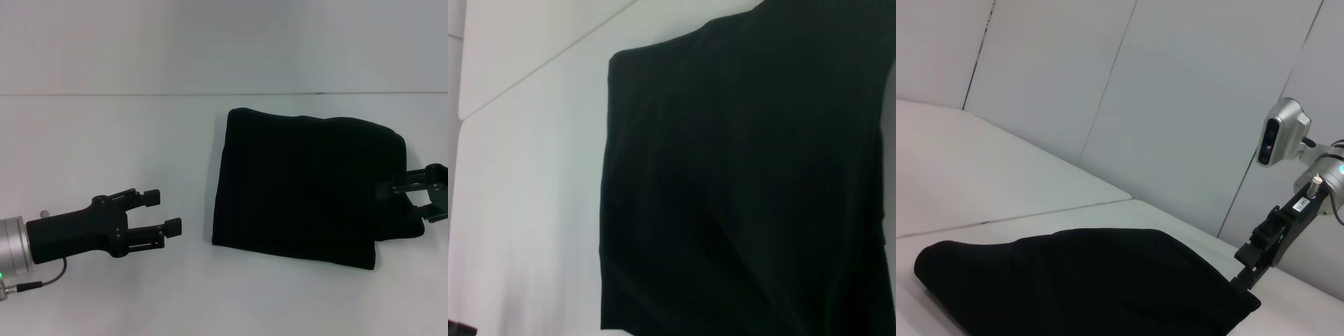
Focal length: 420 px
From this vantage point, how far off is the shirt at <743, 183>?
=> About 30.5 cm.
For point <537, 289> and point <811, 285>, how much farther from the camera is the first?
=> 25.6 cm, approximately.
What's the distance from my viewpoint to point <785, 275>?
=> Roughly 27.1 cm.
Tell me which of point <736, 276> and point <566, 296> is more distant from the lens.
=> I think point <566, 296>.
